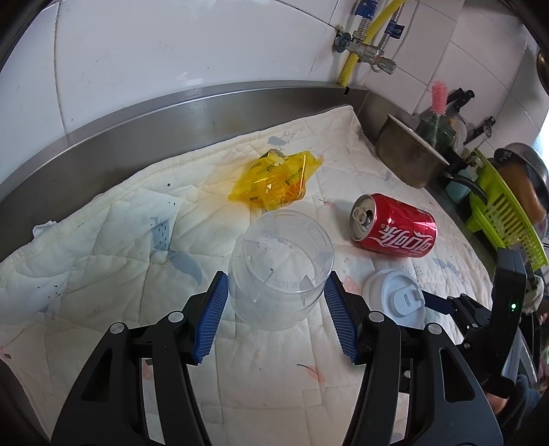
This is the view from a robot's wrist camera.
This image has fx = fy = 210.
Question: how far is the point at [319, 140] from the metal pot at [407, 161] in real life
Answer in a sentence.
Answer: From the metal pot at [407, 161] to the point at [319, 140] it is 7.7 inches.

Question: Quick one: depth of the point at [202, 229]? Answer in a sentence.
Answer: The camera sees the point at [202, 229] at a depth of 7.8 inches.

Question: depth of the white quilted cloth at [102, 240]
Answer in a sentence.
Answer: Looking through the camera, the white quilted cloth at [102, 240] is about 4.8 inches away.

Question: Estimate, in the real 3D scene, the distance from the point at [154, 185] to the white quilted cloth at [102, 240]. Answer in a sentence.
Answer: In the real scene, the point at [154, 185] and the white quilted cloth at [102, 240] are separated by 2.5 inches, point to point.

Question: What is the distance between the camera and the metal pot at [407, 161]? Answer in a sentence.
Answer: The estimated depth of the metal pot at [407, 161] from the camera is 14.3 inches.

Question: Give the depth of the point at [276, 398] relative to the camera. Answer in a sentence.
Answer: Measured from the camera, the point at [276, 398] is 4.8 inches away.

